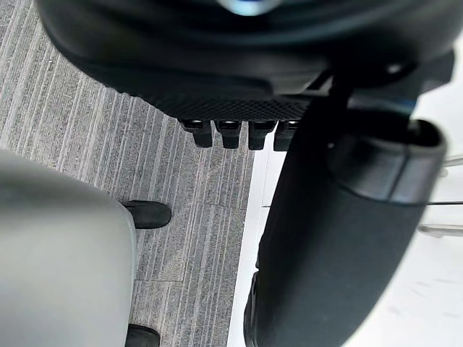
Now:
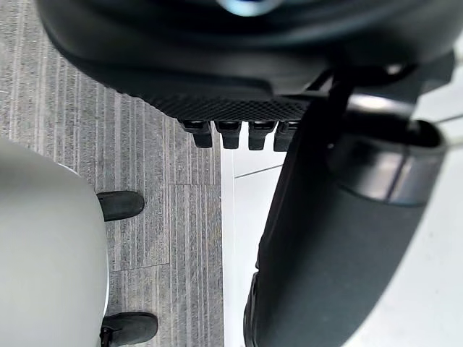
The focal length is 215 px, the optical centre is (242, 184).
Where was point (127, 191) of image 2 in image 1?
[158, 203]
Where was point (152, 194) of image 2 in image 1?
[180, 209]
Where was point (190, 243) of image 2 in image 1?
[206, 265]
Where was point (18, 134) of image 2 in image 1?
[72, 135]
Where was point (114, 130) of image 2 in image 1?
[158, 144]
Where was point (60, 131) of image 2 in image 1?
[110, 138]
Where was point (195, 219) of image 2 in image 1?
[216, 240]
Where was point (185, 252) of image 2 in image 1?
[200, 273]
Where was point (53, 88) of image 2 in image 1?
[111, 99]
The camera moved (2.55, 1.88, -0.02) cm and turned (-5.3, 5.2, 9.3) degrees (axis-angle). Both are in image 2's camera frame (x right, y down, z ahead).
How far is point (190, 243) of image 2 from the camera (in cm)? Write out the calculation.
Same point in image 1: (206, 265)
Lens distortion: small
With the camera's turn undone = (206, 265) rotated by (5.3, -5.2, -9.3) degrees = (199, 250)
Disparity in x = 199 - 190 = 9 px, too small to triangulate
Depth by eye ≈ 60.9 cm
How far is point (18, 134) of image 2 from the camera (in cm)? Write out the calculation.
Same point in image 1: (72, 135)
Lens distortion: small
With the camera's turn undone = (72, 135) rotated by (5.3, -5.2, -9.3) degrees = (25, 142)
Disparity in y = 142 - 134 = 8 px, too small to triangulate
Depth by eye ≈ 46.1 cm
